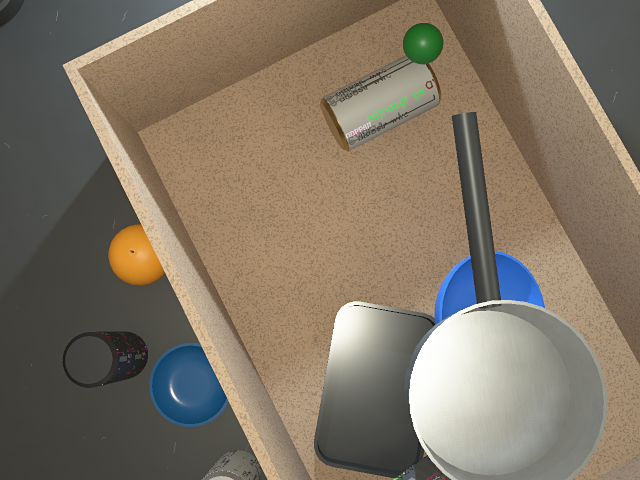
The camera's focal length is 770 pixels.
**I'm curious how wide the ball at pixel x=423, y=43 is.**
About 0.041 m

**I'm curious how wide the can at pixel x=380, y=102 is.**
About 0.064 m

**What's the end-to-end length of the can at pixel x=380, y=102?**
About 0.127 m

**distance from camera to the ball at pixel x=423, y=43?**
About 0.797 m

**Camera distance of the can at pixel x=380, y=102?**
About 0.828 m

